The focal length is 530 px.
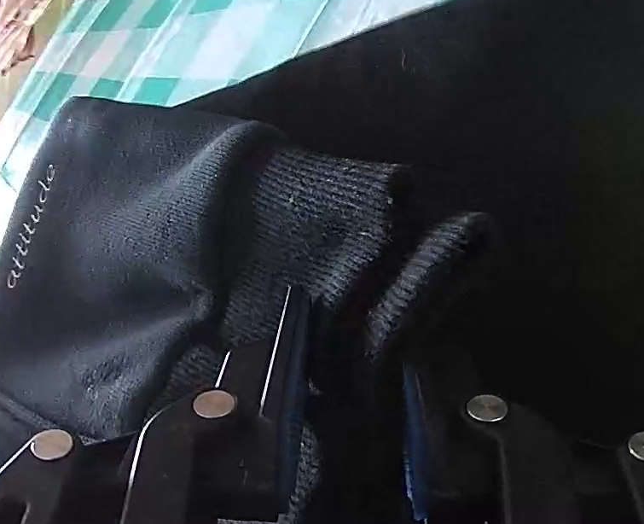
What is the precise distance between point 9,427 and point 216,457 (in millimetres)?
184

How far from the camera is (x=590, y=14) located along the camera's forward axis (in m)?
0.120

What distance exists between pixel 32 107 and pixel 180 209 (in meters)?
0.466

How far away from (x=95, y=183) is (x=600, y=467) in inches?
8.01

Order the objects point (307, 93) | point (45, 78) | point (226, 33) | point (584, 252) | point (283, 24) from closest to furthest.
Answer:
point (584, 252) < point (307, 93) < point (283, 24) < point (226, 33) < point (45, 78)

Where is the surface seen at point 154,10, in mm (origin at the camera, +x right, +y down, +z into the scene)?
(-159, -226, 428)

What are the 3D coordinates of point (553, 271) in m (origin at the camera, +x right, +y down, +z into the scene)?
(0.057, 0.004, 0.121)

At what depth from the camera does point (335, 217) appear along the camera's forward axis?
0.124m

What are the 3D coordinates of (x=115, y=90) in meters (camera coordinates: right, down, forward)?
(-0.175, -0.137, 0.398)

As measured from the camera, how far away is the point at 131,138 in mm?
197

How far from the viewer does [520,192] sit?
0.130 meters

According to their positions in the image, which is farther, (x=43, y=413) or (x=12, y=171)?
(x=12, y=171)

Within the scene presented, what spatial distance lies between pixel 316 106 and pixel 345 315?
0.092 m

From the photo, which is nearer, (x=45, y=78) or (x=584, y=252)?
(x=584, y=252)

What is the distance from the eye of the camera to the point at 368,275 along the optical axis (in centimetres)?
11.1

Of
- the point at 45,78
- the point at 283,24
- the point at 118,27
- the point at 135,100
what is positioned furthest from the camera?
the point at 45,78

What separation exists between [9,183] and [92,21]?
0.690 ft

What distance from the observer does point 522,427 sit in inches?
2.93

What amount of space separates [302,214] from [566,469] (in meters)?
0.090

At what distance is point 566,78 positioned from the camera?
0.416 ft

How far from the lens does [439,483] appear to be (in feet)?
0.228

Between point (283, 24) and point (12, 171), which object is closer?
point (283, 24)

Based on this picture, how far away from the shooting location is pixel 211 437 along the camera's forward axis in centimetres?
7.7
